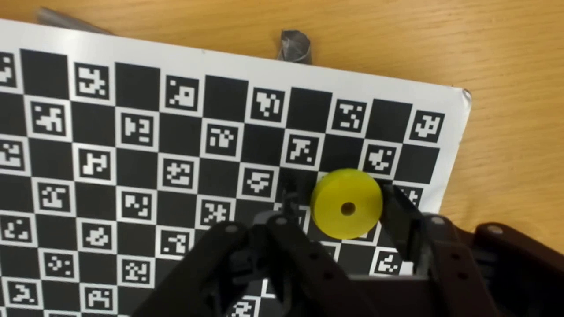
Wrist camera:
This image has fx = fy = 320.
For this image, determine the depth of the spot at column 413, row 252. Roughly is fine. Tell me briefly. Approximately 13 cm.
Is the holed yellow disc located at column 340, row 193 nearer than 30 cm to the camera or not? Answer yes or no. Yes.
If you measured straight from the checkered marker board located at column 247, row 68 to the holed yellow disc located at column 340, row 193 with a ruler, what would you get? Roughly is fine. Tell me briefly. Best guess: 7 cm.
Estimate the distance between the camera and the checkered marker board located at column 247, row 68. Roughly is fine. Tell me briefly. Its depth is about 15 cm.
